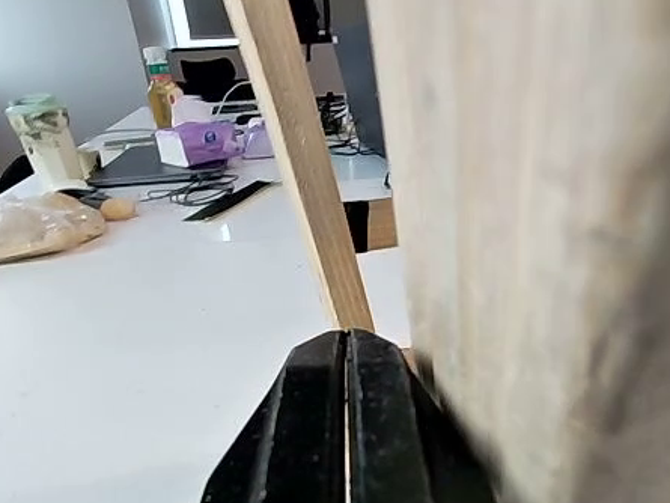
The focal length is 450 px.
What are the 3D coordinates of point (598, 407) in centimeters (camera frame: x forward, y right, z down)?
(4.5, 2.7, 1.6)

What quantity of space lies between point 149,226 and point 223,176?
0.229 metres

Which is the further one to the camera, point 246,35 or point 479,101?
point 246,35

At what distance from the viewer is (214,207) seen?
2.209 feet

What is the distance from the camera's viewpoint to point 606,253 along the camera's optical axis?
0.039 metres

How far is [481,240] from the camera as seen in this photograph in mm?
51

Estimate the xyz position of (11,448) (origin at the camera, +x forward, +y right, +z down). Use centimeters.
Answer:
(26.4, -19.7, 11.9)

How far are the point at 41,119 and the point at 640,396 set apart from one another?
88.8 centimetres

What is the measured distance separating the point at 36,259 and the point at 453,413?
579 millimetres

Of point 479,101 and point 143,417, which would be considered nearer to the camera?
point 479,101

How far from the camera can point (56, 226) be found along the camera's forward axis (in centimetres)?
55.6

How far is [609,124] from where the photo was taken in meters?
0.036

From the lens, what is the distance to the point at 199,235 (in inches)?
22.67

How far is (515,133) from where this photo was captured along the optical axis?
0.139ft

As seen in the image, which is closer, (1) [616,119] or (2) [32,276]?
(1) [616,119]

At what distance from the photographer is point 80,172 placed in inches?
31.75

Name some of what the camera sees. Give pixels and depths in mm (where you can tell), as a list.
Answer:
- bottle [158,86]
- cup [44,140]: 760 mm

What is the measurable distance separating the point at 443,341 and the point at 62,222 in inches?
24.12
